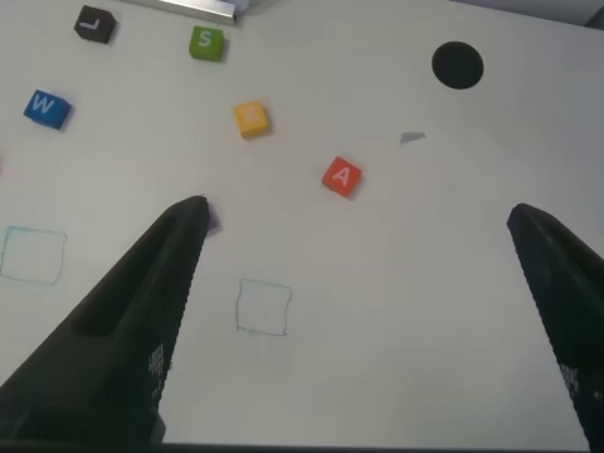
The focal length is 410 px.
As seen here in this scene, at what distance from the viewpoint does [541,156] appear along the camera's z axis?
1.411ft

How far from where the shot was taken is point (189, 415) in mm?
380

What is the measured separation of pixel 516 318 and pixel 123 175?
0.423 metres

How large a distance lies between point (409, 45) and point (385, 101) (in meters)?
0.075

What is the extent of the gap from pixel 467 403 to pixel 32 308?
1.396 feet

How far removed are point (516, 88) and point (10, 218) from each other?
0.549 metres

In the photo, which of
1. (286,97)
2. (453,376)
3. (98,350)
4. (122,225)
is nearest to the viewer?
(98,350)

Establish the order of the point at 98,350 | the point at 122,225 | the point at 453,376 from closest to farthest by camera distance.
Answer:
the point at 98,350 < the point at 453,376 < the point at 122,225

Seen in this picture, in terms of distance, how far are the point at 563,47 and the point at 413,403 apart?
43.3 cm

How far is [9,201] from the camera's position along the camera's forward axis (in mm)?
420

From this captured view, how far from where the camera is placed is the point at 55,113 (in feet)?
1.388

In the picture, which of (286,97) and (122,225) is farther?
(286,97)

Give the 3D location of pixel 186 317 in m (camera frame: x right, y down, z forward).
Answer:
(-0.109, 0.088, 0.398)

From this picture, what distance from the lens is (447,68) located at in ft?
1.474

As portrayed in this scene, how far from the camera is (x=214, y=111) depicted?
17.26 inches

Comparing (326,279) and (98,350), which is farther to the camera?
(326,279)

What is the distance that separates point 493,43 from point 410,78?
0.110m

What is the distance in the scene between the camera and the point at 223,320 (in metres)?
0.397

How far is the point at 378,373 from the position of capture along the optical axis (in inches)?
15.23

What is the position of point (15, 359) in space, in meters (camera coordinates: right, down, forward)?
(-0.264, 0.123, 0.390)

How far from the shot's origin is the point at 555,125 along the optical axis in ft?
1.434

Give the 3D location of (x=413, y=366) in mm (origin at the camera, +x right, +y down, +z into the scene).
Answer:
(108, 136, 388)
